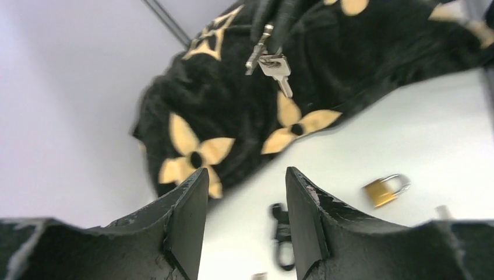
**What would you say the width of the small brass padlock at (x=380, y=193) is, in mm? Digits only.**
34

**Where along the depth axis is the small brass padlock at (x=380, y=193), counting from the camera, in mm? Digits only.**
368

**wondering how long the small brass padlock at (x=380, y=193) is
(Unit: mm) Digits only.**
62

